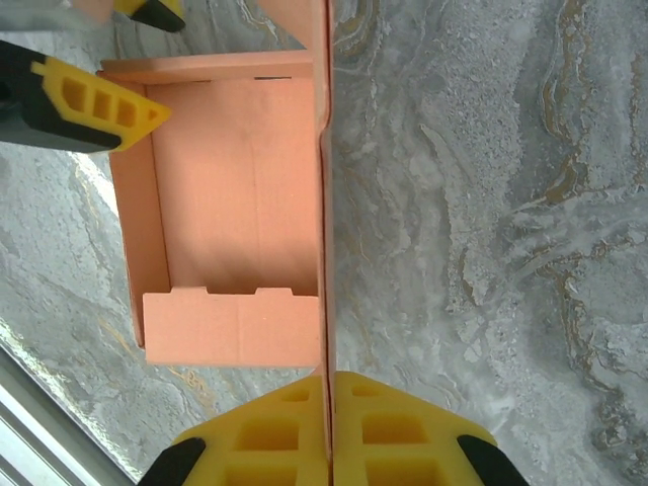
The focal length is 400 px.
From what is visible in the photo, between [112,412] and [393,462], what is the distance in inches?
10.81

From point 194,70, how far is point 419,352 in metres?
0.212

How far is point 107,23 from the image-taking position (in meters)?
0.216

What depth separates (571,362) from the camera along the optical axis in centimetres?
26.6

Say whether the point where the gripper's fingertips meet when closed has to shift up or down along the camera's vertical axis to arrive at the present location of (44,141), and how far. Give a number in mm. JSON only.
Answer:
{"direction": "up", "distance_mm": 74}

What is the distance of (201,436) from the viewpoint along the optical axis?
0.064m

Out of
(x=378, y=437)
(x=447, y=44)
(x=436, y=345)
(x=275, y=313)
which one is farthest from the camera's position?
(x=436, y=345)

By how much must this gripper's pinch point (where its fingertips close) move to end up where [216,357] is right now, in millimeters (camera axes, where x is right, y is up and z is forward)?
(-55, -21, 102)

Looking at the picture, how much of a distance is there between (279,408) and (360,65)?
0.202 meters

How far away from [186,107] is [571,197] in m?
0.235

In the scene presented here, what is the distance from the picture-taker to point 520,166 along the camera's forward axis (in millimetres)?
237

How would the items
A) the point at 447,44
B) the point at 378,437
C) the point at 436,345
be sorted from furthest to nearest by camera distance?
1. the point at 436,345
2. the point at 447,44
3. the point at 378,437

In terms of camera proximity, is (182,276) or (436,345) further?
(436,345)

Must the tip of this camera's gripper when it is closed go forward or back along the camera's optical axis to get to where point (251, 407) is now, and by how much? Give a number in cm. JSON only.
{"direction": "back", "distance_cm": 1.9}

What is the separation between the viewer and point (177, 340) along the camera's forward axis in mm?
195

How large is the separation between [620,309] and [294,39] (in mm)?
267

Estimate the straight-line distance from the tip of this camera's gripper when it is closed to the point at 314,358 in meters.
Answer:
0.103

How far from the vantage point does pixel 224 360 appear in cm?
19.5

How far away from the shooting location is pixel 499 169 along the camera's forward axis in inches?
9.36

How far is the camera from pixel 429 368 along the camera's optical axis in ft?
0.870

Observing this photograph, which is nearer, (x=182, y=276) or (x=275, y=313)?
(x=275, y=313)

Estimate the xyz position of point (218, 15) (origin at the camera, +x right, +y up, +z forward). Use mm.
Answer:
(-59, 126, 216)

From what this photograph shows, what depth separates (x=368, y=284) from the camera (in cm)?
25.2

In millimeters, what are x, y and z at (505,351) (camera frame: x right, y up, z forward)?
(121, -73, 264)

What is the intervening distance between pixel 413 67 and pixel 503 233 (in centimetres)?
11.4

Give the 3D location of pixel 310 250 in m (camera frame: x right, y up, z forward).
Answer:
(-0.009, -0.004, 0.235)

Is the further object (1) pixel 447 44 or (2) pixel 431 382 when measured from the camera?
(2) pixel 431 382
